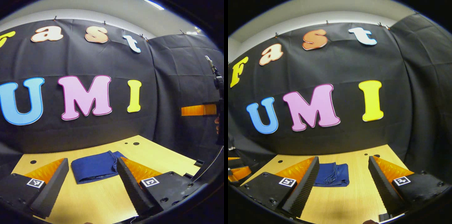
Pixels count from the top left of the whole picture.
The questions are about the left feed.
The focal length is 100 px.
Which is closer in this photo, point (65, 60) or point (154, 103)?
point (65, 60)

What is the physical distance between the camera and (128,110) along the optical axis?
76.8cm

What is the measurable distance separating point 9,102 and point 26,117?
6.01 inches

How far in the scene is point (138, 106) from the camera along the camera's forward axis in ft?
2.67

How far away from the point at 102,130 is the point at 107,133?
0.06 meters

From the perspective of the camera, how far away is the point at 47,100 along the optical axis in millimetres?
462

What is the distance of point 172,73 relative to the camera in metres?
0.76

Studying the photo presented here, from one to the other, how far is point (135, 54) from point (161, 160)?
2.963ft

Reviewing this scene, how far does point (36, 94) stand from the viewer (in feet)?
1.39

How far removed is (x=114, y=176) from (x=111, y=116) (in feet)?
1.47

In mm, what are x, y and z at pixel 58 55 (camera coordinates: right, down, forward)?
(-282, -378, 428)

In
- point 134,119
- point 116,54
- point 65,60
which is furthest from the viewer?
point 134,119

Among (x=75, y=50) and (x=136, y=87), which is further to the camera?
(x=136, y=87)

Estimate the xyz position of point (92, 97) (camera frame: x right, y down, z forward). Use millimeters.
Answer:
(-114, -102, 589)

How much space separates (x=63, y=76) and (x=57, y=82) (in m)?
0.05

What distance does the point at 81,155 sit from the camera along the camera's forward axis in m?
0.62

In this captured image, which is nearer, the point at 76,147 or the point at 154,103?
the point at 76,147

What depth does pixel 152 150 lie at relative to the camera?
66.9 centimetres

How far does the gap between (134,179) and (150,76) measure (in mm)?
925

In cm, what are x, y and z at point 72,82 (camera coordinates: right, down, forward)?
(-21.6, -19.3, 51.2)

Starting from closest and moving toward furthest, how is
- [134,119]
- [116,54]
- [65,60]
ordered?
[65,60] < [116,54] < [134,119]

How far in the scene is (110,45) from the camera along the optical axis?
57.0 centimetres

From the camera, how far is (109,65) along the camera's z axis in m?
0.60
